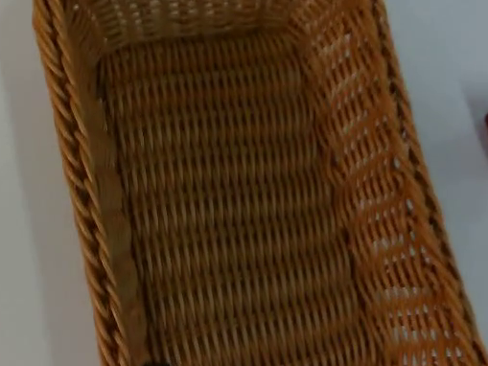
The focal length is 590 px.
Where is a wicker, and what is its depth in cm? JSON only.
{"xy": [267, 253], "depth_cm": 34.1}
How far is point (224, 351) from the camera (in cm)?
32.7
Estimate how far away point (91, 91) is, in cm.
32.8
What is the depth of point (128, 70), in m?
0.353
